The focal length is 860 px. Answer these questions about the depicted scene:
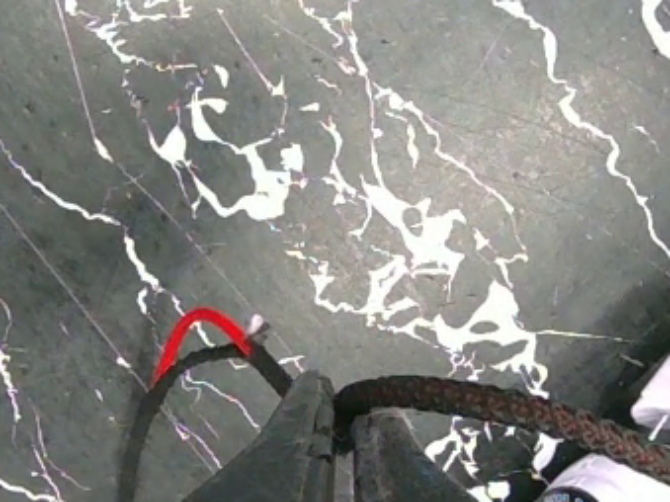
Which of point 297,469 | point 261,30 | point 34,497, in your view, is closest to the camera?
point 297,469

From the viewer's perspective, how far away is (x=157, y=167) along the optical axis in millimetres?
246

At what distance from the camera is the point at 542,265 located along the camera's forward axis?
0.894 feet

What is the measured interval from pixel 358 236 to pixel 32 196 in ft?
0.309

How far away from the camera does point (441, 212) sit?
0.262 metres

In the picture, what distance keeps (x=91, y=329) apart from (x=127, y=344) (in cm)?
1.1

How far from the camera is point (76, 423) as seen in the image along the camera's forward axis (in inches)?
10.20

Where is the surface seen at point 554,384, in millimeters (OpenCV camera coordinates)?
(73, 45, 283)

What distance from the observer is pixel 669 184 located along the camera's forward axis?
10.74 inches

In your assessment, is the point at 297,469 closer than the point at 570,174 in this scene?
Yes

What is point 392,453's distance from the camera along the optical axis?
10.3cm

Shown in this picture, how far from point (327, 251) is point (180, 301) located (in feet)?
0.151

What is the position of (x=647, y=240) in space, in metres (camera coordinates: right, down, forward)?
(0.102, -0.003, 0.276)

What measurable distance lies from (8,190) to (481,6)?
14.4 centimetres

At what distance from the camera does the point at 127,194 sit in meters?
0.246

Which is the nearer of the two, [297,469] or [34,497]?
[297,469]

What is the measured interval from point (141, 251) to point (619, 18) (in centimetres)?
15.9

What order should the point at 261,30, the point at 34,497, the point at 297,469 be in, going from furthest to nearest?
the point at 34,497 > the point at 261,30 > the point at 297,469

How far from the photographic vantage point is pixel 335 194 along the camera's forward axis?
0.256m

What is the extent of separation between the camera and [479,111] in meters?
0.257

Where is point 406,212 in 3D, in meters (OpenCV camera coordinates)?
(0.022, -0.012, 0.261)

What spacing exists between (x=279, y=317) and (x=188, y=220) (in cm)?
4.0
